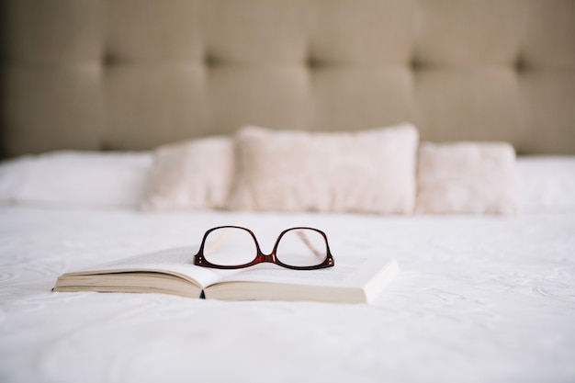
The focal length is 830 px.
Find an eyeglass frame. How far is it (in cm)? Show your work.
Location: (260, 254)
Edge pixels: (194, 256), (330, 253)
Span in pixels = √((330 − 194)² + (256 − 253)²) = 136 px
Actual span ≈ 13.0 cm
Depth = focal length × actual span / span in pixels = 830 × 13.0 / 136 = 79.3 cm
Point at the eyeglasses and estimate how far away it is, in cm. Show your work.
Location: (251, 253)
Edge pixels: (199, 248), (330, 252)
Span in pixels = √((330 − 199)² + (252 − 248)²) = 131 px
Actual span ≈ 14.2 cm
Depth = focal length × actual span / span in pixels = 830 × 14.2 / 131 = 90.0 cm
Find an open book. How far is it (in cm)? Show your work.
Location: (235, 281)
Edge pixels: (59, 278), (387, 281)
Span in pixels = √((387 − 59)² + (281 − 278)²) = 328 px
Actual span ≈ 29.8 cm
Depth = focal length × actual span / span in pixels = 830 × 29.8 / 328 = 75.4 cm
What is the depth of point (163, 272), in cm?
75.1
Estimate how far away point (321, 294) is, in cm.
72.4
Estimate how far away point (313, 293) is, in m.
0.725
